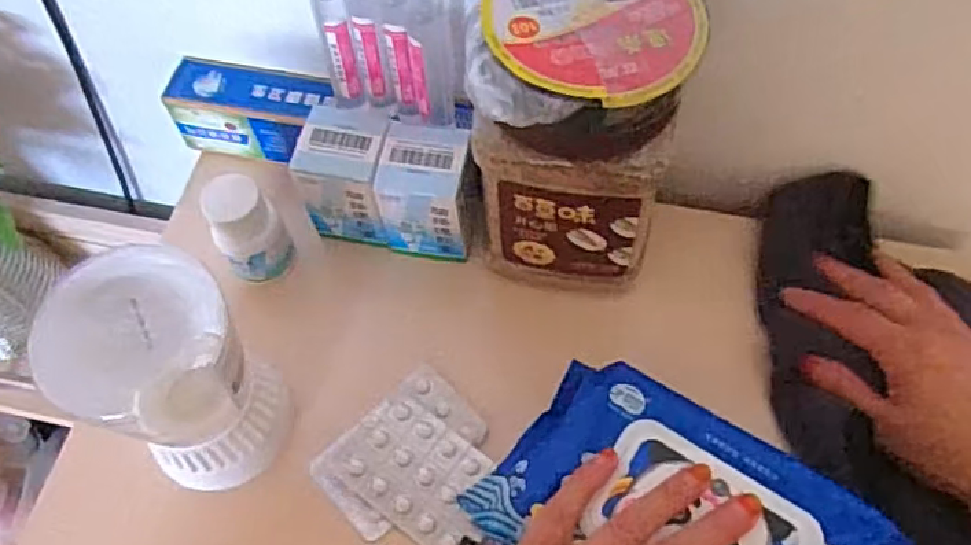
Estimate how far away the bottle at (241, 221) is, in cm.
45.0
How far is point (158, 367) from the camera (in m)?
0.341
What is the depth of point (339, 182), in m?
0.443
